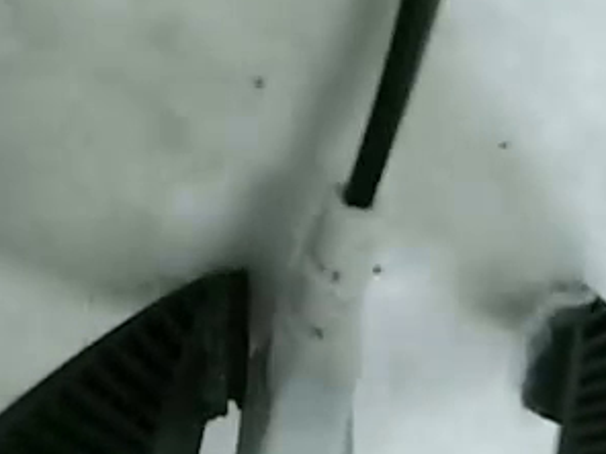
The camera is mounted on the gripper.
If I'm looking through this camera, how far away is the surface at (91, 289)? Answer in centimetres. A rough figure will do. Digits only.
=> 12
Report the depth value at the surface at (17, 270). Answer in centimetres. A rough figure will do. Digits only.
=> 12
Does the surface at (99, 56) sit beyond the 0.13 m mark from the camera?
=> no
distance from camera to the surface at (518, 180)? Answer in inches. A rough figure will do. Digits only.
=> 4
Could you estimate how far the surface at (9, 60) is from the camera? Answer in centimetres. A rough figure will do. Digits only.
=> 10
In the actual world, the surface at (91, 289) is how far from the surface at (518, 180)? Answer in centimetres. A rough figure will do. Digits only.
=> 6
